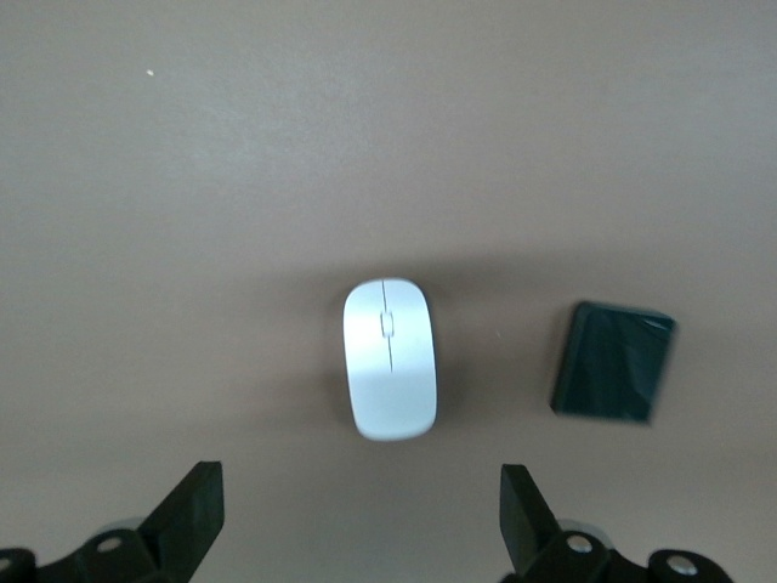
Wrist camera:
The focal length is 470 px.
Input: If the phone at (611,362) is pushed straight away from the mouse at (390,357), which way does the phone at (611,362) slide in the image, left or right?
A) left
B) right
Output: B
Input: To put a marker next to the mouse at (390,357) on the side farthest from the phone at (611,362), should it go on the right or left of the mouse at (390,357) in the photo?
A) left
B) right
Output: A
